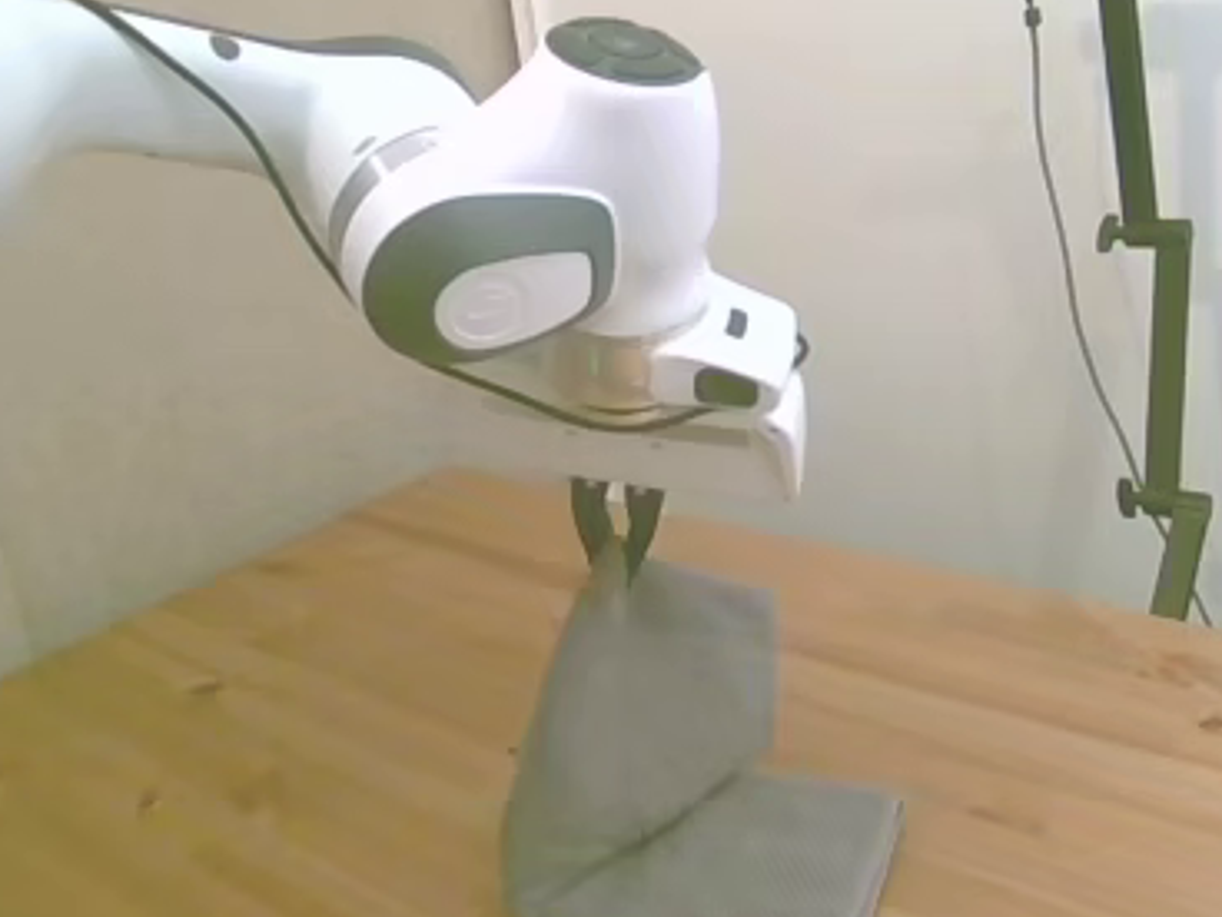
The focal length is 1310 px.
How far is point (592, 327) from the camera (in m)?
0.611
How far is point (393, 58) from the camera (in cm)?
61.3
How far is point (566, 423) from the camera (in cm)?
68.8
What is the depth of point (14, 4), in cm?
45.2
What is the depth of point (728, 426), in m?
0.672
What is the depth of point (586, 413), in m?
0.685
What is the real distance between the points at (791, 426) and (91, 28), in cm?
36.4
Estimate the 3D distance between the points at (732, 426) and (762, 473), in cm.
3.3
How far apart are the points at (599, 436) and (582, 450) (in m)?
0.015
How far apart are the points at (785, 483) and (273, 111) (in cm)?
31.5
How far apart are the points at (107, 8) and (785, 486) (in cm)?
39.4
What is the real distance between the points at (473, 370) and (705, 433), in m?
0.125
